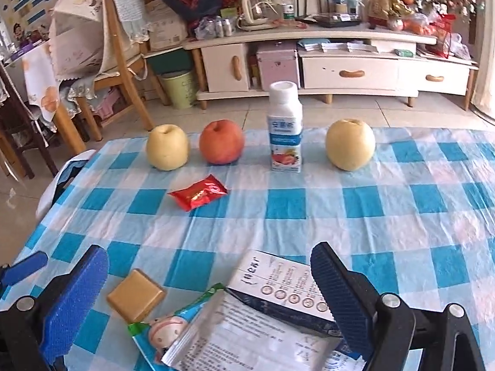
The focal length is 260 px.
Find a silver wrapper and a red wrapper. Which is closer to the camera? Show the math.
Silver wrapper: pixel (253, 354), depth ≈ 19.6 cm
Red wrapper: pixel (198, 193), depth ≈ 37.5 cm
Depths: 19.6 < 37.5
Answer: silver wrapper
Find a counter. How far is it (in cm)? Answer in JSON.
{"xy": [424, 200], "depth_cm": 28.7}
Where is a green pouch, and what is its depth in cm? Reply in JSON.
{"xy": [159, 333], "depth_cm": 22.5}
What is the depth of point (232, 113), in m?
1.52
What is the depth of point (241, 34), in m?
1.26
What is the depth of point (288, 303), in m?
0.22
